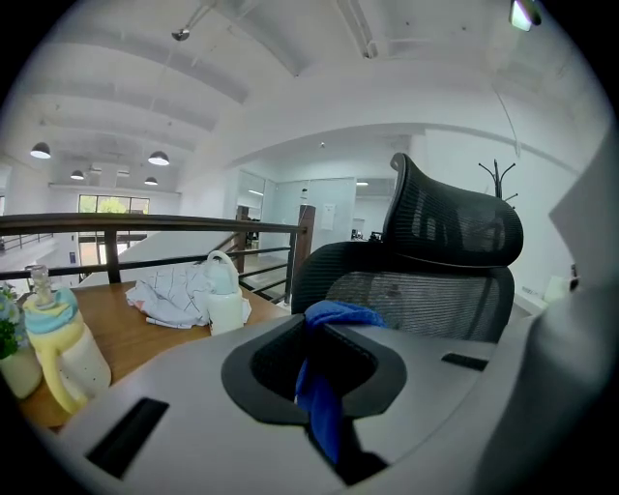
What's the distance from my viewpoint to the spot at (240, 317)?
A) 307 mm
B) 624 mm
A)
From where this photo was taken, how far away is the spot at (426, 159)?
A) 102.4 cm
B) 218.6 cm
A)
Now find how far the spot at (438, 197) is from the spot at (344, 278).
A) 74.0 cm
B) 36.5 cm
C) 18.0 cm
C)
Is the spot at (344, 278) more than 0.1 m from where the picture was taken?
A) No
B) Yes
B)
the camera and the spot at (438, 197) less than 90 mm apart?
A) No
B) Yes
A)
